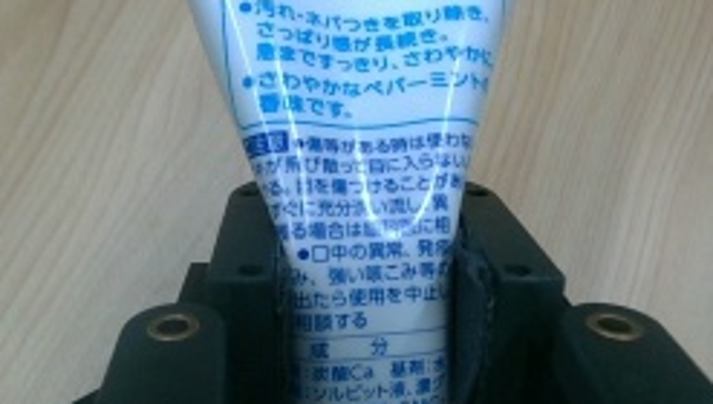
deeper of the tube at (x=359, y=111) and point (x=598, y=27): point (x=598, y=27)
depth offset point (x=30, y=62) relative to point (x=116, y=391): 0.154 meters
point (x=330, y=125) compared to point (x=128, y=356), nearer: point (x=128, y=356)
range to point (x=223, y=183): 0.193 meters
